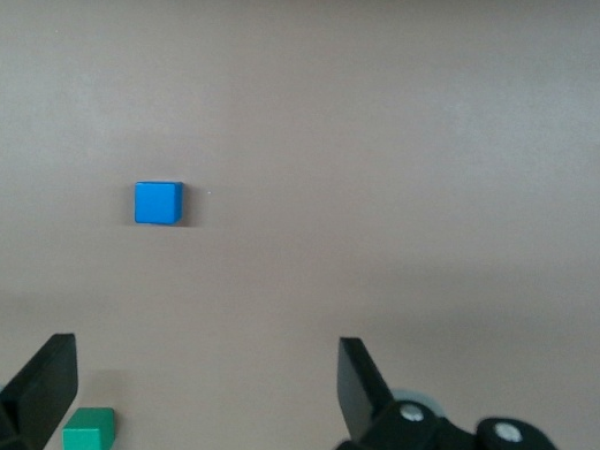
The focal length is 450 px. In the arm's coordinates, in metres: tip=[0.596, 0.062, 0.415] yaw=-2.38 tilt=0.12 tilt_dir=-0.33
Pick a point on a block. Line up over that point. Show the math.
Block: pixel (158, 200)
Where the gripper would land: (248, 229)
Offset right in the image ≈ -0.106 m
Offset up in the image ≈ 0.040 m
Image right, in the arm's axes = (cos(yaw), sin(yaw)) = (cos(-2.38), sin(-2.38)) = (-0.724, -0.690)
Image up, in the arm's axes = (-sin(yaw), cos(yaw)) = (0.690, -0.724)
Move = offset right × image right + offset up × image up = -0.106 × (-0.724, -0.690) + 0.040 × (0.690, -0.724) = (0.104, 0.044) m
New position = tip + move = (0.596, 0.062) + (0.104, 0.044) = (0.700, 0.106) m
Length of the move = √(0.104² + 0.044²) = 0.113 m
Lined up before moving (within 0.02 m)? 0.113 ≥ 0.02, so no
